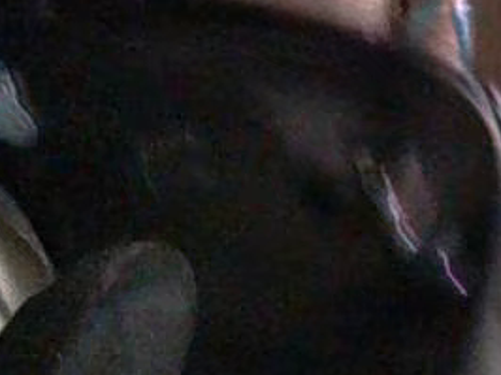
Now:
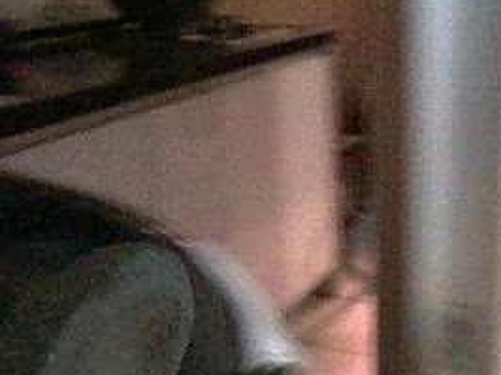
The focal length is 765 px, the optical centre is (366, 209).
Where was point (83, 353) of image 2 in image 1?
on the gripper
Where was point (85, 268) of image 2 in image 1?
on the gripper
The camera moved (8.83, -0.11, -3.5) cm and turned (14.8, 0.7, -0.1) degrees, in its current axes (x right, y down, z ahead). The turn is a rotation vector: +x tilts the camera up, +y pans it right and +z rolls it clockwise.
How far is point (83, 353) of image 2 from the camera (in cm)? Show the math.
Match in image 1: it moves with the camera, so can't triangulate
Depth ≈ 7.2 cm
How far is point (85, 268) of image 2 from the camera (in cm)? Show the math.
Match in image 1: it moves with the camera, so can't triangulate
Depth ≈ 8.7 cm
